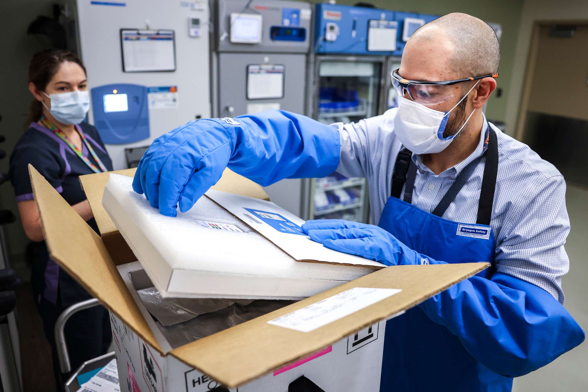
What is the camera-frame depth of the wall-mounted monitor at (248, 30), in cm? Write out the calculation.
Opposite edges: (230, 28), (262, 28)
Real span parallel to the image plane ≈ 20.9 cm
Apparent span = 262 - 230 = 32 px
Focal length ≈ 400 px
Distance from the camera = focal length * real span / apparent span = 400 * 20.9 / 32 = 261.2 cm
